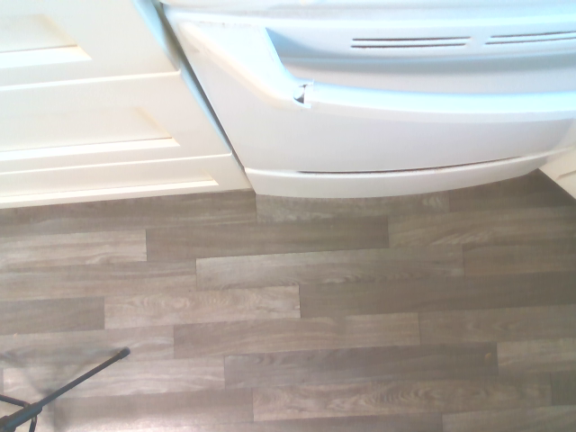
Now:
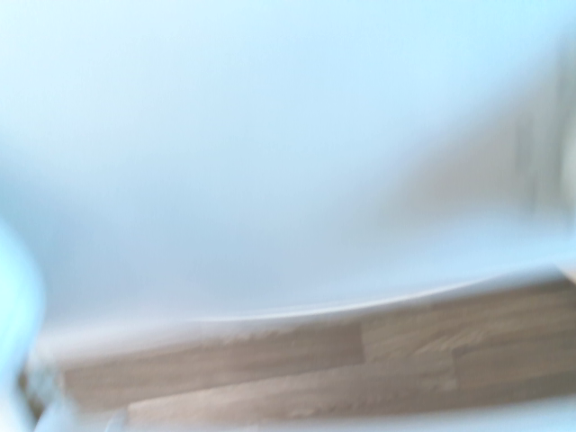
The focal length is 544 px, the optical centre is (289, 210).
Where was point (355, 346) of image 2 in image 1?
[382, 234]
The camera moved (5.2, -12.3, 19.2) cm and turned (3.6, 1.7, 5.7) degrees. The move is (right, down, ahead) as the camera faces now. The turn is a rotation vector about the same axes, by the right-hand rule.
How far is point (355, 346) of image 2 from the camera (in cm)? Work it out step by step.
In image 1: (382, 234)
Lens distortion: small
Without the rotation = (382, 234) rotated by (-3.6, -1.7, -5.7) degrees = (369, 260)
Disparity in y = 260 - 346 = -86 px
Pixels from centre = 260 - 210 = 50 px
Depth = (focal length × move down - pixels from centre × move ahead) / disparity = (544 × (-12.3) - 50 × 19.2) / (-86) = (-6691.2 - 960) / (-86) = -7651.2 / (-86) = 89.0 cm
